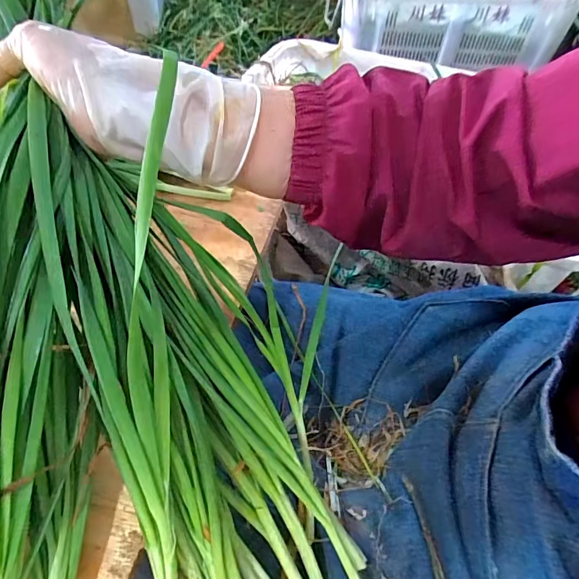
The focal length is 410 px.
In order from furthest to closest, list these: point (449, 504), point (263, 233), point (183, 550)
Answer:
point (263, 233), point (449, 504), point (183, 550)

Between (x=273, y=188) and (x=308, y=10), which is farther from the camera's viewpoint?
(x=308, y=10)

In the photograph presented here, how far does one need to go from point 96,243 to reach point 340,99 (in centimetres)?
16.5

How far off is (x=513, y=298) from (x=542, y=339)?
6.8 centimetres

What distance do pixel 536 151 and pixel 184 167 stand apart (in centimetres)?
19.3

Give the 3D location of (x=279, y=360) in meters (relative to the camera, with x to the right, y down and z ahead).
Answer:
(-0.008, 0.053, 0.308)

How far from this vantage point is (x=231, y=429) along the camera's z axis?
0.247m

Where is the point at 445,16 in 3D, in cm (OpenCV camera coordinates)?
(40.0, -70.6, 111.3)

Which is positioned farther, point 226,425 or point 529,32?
point 529,32

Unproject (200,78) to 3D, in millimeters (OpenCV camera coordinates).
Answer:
(-53, -125, 245)

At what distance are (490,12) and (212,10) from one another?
0.876 m

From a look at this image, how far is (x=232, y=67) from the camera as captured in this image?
1.456m

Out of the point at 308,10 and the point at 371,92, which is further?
the point at 308,10

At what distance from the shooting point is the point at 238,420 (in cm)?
24.8

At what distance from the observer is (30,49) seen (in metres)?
0.230

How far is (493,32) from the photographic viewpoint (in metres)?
1.120

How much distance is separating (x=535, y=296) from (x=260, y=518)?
0.299 meters

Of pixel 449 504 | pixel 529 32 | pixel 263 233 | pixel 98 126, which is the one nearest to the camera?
pixel 98 126

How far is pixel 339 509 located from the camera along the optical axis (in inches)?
12.11

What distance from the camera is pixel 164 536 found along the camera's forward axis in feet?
0.652

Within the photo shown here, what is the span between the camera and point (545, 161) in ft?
0.714

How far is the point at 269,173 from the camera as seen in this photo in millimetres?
260

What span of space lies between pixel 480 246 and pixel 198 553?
9.72 inches
